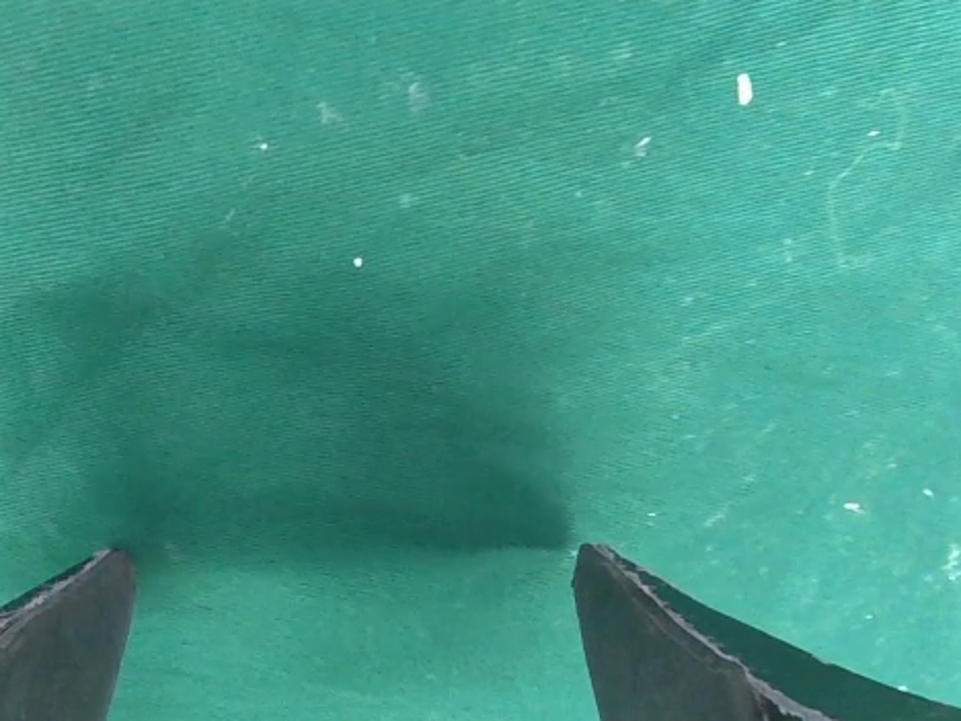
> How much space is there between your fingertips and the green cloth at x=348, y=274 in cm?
5.2
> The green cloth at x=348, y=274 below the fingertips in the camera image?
no
